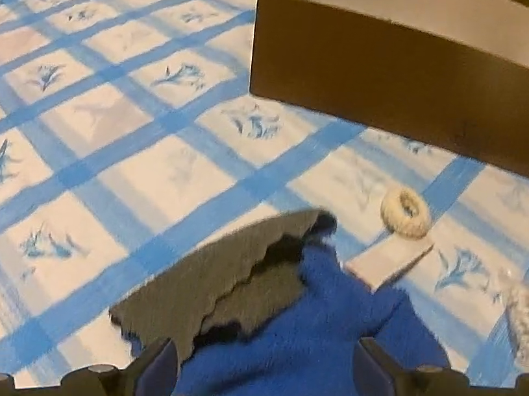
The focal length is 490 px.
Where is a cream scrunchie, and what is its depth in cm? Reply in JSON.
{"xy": [404, 210], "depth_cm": 39.3}
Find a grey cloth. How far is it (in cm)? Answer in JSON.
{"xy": [234, 283], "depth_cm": 28.0}
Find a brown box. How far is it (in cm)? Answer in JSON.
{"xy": [364, 35], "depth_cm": 40.5}
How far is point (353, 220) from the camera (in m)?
0.392
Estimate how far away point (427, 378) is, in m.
0.099
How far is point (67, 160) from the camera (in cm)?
40.8
